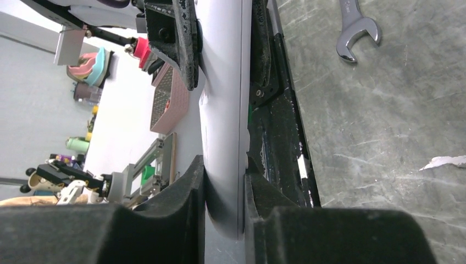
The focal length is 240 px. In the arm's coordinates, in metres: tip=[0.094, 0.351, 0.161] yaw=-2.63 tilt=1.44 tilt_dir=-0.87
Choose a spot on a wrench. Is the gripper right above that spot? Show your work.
Wrench: at (358, 26)
Where the gripper would land: (358, 193)
Gap right in the picture ~ 0.050 m
Gap up in the picture ~ 0.174 m
Picture right, in the arm's axes = (cos(yaw), sin(yaw)) = (cos(-2.63), sin(-2.63)) = (-0.872, -0.490)
Picture up, in the arm's axes = (-sin(yaw), cos(yaw)) = (0.490, -0.872)
Move = gap right * picture right + gap up * picture up = 0.050 * (-0.872, -0.490) + 0.174 * (0.490, -0.872) = (0.042, -0.176) m
Target = tip + move = (0.094, 0.351) + (0.042, -0.176) = (0.136, 0.175) m
Length of the move = sqrt(0.042**2 + (-0.176)**2) = 0.181 m
Lined up (within 0.02 m)? 0.181 >= 0.02, so no
